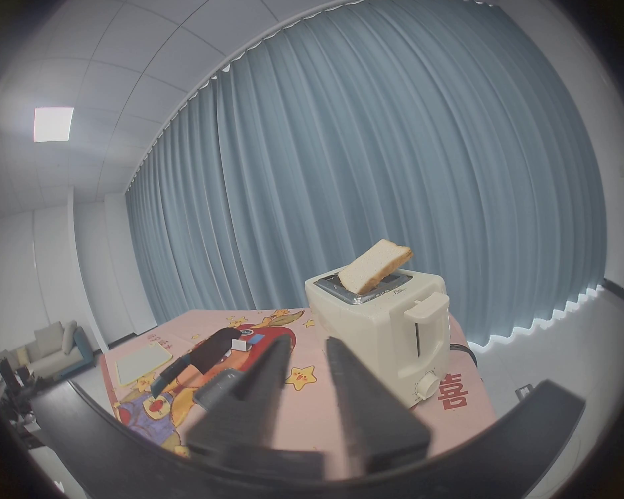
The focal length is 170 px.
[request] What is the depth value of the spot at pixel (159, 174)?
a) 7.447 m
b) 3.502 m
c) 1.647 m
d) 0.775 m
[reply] c)
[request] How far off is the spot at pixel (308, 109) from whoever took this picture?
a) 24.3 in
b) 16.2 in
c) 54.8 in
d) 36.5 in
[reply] d)
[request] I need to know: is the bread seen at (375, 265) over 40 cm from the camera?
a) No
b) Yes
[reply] a)
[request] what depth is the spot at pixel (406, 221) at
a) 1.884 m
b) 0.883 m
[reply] b)
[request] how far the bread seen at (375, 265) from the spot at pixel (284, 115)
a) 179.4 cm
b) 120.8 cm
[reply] b)
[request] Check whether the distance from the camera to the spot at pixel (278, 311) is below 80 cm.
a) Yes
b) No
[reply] a)
